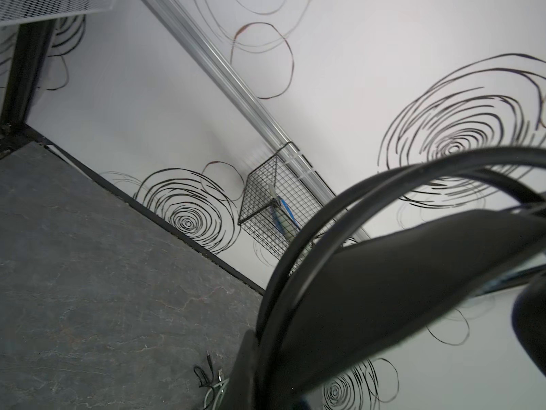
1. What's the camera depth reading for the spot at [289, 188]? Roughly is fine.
56 cm.
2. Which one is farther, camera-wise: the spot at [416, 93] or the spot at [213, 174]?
The spot at [213, 174].
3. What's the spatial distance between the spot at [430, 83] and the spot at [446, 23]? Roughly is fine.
8 cm.
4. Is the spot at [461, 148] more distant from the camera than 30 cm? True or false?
True.
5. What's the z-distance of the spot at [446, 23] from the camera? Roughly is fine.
37 cm.
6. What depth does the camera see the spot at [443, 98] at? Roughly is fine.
44 cm.
